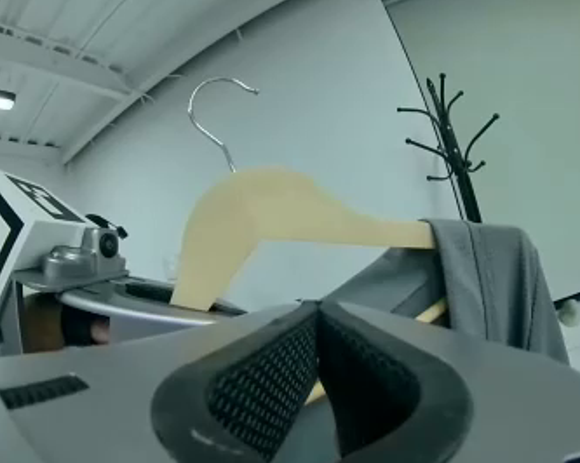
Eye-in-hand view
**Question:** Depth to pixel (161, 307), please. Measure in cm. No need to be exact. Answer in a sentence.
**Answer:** Pixel (161, 307) appears at a camera distance of 16 centimeters.

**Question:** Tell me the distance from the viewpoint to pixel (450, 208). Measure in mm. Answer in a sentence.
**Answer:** Pixel (450, 208) is at a depth of 1130 millimeters.

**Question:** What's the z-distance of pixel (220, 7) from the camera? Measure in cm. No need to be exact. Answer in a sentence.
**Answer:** Pixel (220, 7) is at a depth of 136 centimeters.

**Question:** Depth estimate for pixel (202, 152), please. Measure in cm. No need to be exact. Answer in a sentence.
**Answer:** Seen from the camera, pixel (202, 152) lies at a depth of 180 centimeters.

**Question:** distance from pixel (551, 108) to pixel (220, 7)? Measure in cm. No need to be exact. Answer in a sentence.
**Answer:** As the crow flies, pixel (551, 108) to pixel (220, 7) is 216 centimeters.

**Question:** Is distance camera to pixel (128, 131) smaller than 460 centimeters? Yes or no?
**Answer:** Yes.

